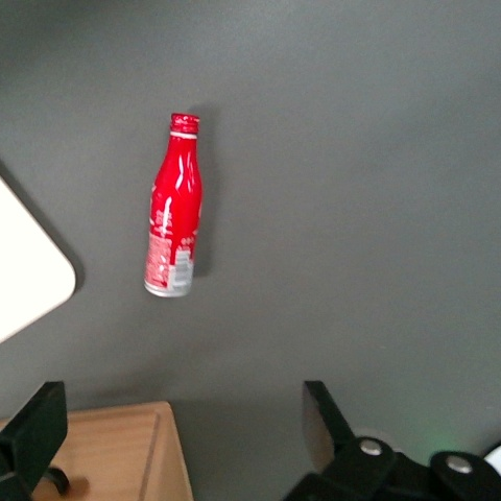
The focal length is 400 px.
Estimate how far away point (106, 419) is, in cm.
50.6
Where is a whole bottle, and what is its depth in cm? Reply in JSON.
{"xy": [175, 209], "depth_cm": 39.3}
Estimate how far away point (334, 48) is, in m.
0.39
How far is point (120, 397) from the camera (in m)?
0.51
